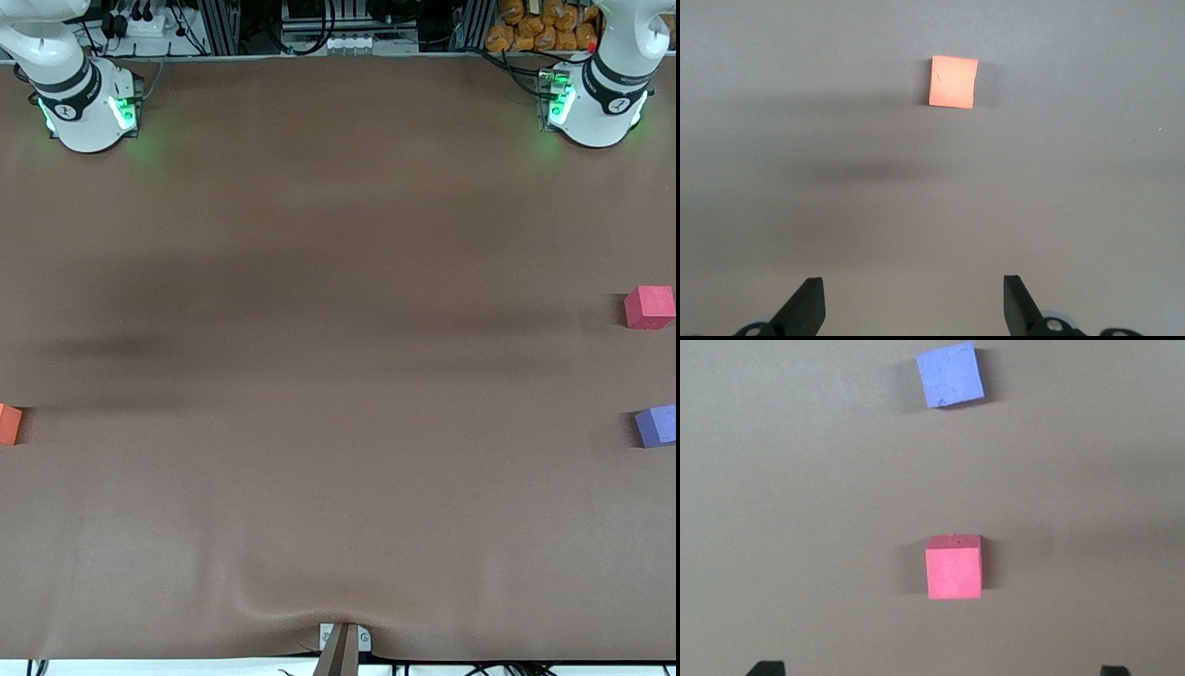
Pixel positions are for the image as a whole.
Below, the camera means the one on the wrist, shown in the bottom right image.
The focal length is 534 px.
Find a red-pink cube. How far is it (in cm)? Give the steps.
Position in the image: (953, 568)
Opposite edges: (926, 567), (982, 567)
Size in the image = 982 - 926 = 56 px
Actual size ≈ 6.3 cm
Distance from the camera = focal length · actual size / size in the image = 534 · 6.3 / 56 = 60.1 cm
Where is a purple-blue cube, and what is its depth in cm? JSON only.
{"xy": [951, 376], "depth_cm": 56.4}
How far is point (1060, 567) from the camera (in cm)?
65.4
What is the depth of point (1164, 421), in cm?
62.3
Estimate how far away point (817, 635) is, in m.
0.678
